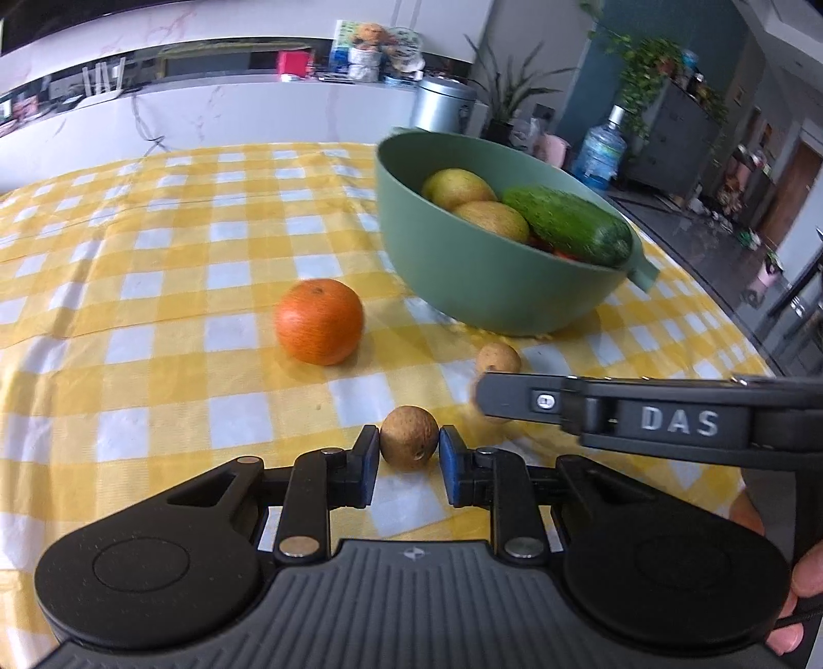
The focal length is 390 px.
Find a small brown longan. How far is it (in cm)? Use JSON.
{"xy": [410, 438], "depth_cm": 14.4}
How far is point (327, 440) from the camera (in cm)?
17.1
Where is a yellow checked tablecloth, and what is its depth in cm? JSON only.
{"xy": [155, 288], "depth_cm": 20.8}
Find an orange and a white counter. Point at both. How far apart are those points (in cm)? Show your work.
Orange: at (319, 322), depth ≈ 17.8 cm
White counter: at (232, 108), depth ≈ 120.3 cm
Offset in the image plane ≈ 115.3 cm
Depth offset = 120.3 − 17.8 = 102.5 cm
Distance = √(offset in the image plane² + depth offset²) = √(115.3² + 102.5²) = 154.3 cm
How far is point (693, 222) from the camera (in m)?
2.691
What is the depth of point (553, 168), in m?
0.305
